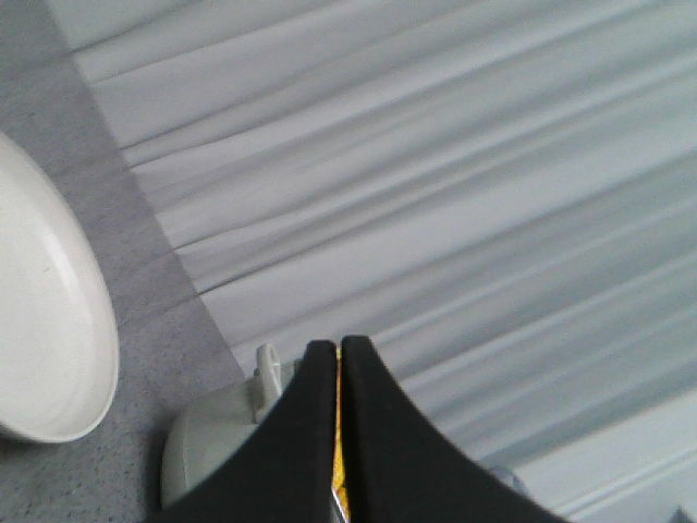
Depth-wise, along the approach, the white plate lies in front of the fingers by 21.8 cm.
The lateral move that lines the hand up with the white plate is 18.4 cm to the left.
